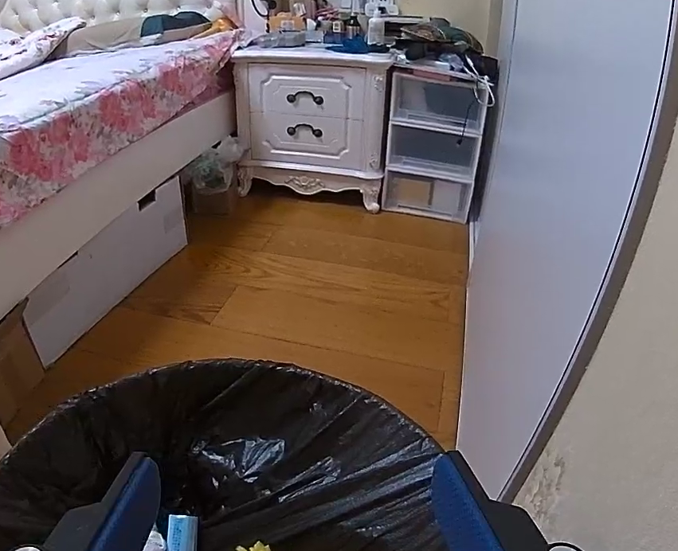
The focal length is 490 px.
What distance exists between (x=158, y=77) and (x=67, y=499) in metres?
1.210

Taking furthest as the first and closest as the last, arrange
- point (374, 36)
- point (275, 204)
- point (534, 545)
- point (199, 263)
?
point (275, 204), point (374, 36), point (199, 263), point (534, 545)

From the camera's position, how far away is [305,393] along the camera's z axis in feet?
0.944

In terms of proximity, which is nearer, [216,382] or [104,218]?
[216,382]

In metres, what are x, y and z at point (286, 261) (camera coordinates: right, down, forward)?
(-0.156, -0.043, 1.469)

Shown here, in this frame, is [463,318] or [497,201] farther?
[463,318]

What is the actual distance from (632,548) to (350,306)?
44.54 inches

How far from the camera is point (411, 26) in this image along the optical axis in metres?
1.569

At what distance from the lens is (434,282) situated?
143.0 cm

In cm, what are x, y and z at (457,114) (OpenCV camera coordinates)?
(40.3, -54.9, 157.0)

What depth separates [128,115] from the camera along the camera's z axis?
1102mm

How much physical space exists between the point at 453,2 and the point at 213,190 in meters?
1.192

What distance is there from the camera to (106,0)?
1821mm

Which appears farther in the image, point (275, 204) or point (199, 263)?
point (275, 204)

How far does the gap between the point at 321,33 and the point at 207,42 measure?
440 millimetres

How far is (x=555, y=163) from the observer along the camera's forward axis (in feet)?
1.782

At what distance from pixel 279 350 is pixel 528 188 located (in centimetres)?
68.7

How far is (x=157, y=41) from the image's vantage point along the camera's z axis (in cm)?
150.9

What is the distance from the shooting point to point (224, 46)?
1.528m

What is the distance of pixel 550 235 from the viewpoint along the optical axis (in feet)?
1.742

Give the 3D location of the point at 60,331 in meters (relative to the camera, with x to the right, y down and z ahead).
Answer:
(-0.671, 0.121, 1.047)

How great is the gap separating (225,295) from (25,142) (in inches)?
26.92

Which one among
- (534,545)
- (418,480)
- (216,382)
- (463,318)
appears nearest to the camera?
(534,545)
